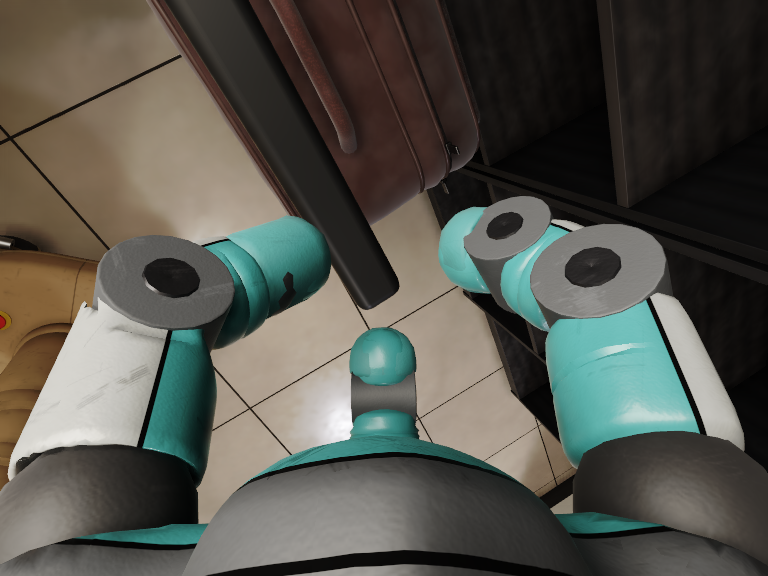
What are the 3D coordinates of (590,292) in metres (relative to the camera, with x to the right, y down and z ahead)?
(0.036, 0.001, 0.074)

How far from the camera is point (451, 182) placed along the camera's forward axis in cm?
130.3

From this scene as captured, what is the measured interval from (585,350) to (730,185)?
66.1cm

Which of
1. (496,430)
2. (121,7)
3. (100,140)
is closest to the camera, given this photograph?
(121,7)

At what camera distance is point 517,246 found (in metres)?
0.092

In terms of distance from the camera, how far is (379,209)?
60.3 centimetres

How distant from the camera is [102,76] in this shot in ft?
3.175

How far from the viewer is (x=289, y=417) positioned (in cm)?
155.5

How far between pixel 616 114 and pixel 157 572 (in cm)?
63.5

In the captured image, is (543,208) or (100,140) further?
(100,140)

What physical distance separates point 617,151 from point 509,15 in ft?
1.325

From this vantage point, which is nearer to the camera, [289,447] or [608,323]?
[608,323]

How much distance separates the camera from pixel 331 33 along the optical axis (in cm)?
48.3

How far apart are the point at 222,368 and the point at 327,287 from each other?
43.3cm

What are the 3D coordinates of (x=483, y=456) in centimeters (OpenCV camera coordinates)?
(48.5, 82.2, 205.4)

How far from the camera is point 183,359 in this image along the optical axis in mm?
67

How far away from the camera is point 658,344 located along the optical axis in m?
0.062

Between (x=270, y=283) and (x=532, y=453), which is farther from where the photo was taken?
(x=532, y=453)

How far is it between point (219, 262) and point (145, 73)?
1.164 m

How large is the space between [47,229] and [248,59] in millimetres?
1189

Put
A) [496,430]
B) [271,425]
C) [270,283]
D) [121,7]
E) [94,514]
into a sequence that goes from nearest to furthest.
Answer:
[94,514] < [270,283] < [121,7] < [271,425] < [496,430]

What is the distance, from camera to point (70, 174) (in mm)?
1024

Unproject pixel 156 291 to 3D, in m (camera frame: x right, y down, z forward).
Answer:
(-0.039, 0.001, 0.073)
